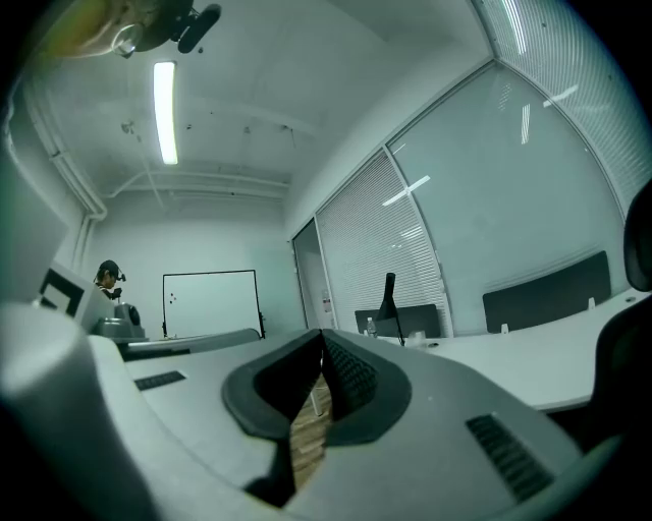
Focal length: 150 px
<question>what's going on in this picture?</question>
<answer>it's a wide fisheye view of an office-like room from a gripper, with pale desks, a wall of glass panels and blinds, and a person in a dark cap off to the left.</answer>
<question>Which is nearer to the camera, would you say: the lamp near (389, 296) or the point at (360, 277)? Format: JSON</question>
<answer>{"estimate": "lamp near (389, 296)"}</answer>
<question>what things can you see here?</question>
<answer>there's a person, a whiteboard, white desks, dark desk dividers, window blinds, a ceiling light, pipes and part of a black chair.</answer>
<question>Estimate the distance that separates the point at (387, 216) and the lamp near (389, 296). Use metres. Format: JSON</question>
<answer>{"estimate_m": 0.75}</answer>
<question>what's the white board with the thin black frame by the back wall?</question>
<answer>looks like a whiteboard</answer>
